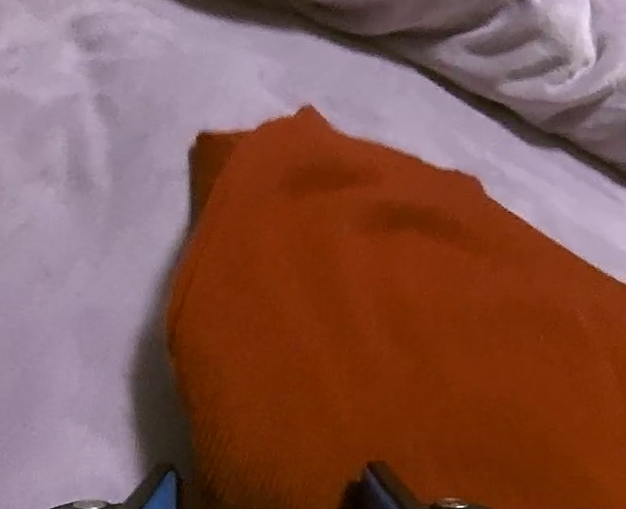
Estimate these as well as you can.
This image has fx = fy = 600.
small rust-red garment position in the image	(x=427, y=348)
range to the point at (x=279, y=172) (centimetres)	23.7
